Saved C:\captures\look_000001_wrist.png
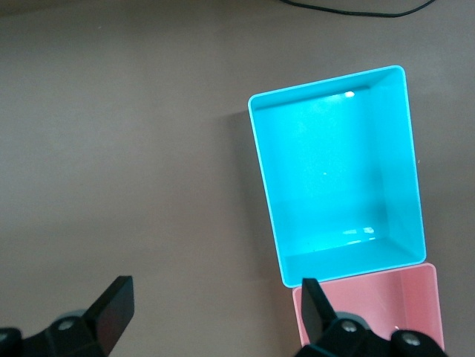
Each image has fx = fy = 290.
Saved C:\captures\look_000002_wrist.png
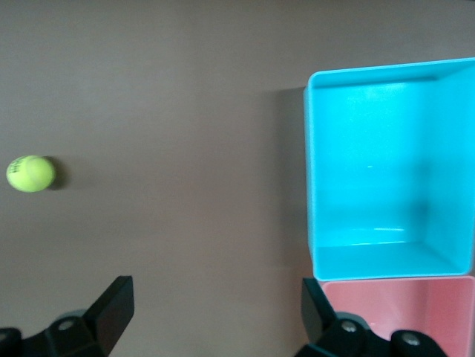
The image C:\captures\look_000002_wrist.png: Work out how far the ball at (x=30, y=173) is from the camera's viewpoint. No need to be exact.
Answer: About 472 mm.
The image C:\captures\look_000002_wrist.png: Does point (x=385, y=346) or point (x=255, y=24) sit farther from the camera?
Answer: Point (x=255, y=24) is further away.
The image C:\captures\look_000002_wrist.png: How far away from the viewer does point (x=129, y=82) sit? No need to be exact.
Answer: It's 494 mm away.
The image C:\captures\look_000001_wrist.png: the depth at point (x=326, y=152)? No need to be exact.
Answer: I'd say 541 mm.
